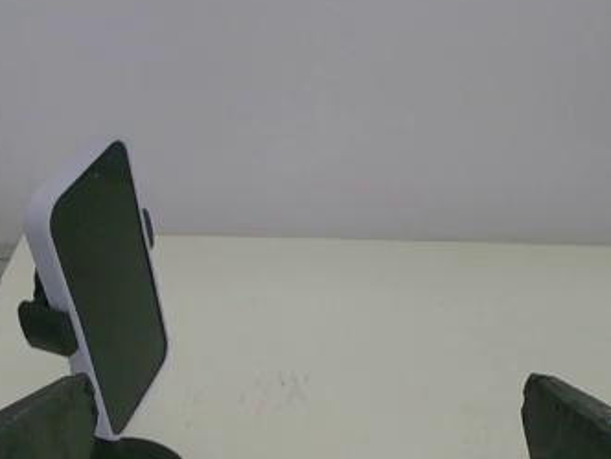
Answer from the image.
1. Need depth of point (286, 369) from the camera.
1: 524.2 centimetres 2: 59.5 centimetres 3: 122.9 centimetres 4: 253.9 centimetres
2
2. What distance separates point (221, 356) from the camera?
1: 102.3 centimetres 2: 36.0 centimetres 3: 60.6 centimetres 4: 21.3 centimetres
3
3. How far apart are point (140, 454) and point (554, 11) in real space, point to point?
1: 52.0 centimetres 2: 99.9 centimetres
1
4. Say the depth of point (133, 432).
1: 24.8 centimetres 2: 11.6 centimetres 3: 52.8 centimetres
3
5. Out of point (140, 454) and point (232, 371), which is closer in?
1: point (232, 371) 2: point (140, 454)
2
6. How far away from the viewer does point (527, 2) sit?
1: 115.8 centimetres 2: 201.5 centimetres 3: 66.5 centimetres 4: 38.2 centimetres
3
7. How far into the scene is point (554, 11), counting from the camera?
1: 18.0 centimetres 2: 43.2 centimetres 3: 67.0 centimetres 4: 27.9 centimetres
3
